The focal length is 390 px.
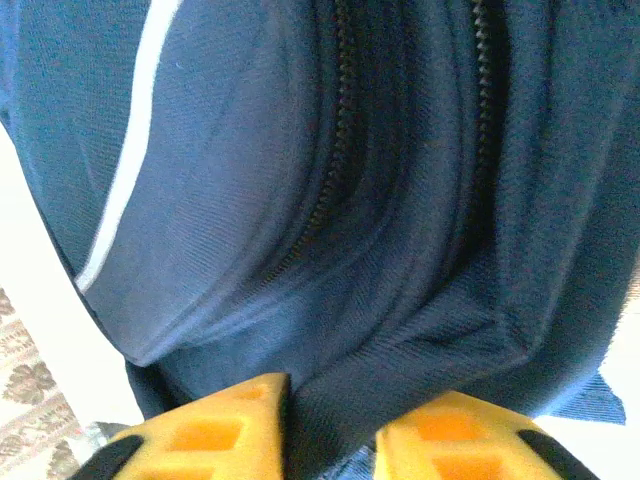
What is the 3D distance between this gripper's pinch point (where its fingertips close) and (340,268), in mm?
29

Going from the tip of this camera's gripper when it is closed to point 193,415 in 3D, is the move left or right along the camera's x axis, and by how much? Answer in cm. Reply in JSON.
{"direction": "left", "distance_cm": 2.5}

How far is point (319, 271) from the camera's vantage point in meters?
0.103

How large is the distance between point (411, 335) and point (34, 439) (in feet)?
2.495

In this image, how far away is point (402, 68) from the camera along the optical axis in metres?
0.078

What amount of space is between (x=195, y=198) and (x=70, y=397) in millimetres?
617

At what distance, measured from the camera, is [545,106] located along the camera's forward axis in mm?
72

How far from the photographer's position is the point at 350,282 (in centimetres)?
9.9

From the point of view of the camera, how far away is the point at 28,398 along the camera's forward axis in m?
0.618

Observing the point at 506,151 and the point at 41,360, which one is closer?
the point at 506,151

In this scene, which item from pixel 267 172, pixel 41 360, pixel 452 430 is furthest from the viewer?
pixel 41 360

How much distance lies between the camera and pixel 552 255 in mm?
74

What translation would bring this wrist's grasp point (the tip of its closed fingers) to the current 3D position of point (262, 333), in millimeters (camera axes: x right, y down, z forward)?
(-20, -6, 29)

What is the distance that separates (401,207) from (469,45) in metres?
0.034

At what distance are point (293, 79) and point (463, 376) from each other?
6.7cm

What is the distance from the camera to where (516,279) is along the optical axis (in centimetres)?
7.6

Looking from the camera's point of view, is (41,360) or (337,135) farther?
(41,360)

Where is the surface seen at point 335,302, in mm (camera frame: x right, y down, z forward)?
(3, 16, 102)

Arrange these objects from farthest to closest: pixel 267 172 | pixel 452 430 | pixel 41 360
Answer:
pixel 41 360 > pixel 267 172 > pixel 452 430

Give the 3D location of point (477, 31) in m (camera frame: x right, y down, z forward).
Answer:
(0.028, -0.038, 0.071)

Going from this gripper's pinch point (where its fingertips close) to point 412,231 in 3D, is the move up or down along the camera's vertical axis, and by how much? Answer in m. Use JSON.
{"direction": "up", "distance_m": 0.037}

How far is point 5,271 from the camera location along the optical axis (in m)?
0.551

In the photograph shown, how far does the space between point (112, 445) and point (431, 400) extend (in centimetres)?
5.4

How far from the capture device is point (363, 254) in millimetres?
97

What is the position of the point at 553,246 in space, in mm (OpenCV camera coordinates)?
(44, 1, 74)

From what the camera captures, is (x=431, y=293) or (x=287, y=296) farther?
(x=287, y=296)

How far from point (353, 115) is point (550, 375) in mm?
72
